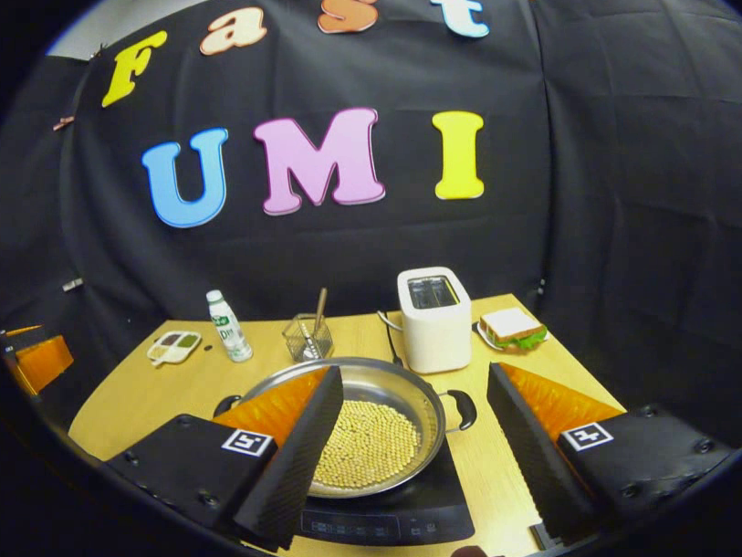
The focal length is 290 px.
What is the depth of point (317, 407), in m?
0.095
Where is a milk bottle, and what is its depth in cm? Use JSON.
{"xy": [227, 325], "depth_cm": 55.4}
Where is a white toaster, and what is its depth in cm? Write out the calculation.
Location: (432, 319)
Edges: (402, 320), (472, 320)
Apparent size = 472 - 402 = 70 px
Actual size ≈ 12.4 cm
Depth = focal length * actual size / apparent size = 290 * 12.4 / 70 = 51.4 cm
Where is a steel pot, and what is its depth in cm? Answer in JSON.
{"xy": [383, 388], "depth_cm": 40.8}
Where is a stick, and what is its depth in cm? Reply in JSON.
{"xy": [321, 304], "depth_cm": 64.1}
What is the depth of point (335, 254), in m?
0.869
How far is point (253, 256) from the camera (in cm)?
81.4
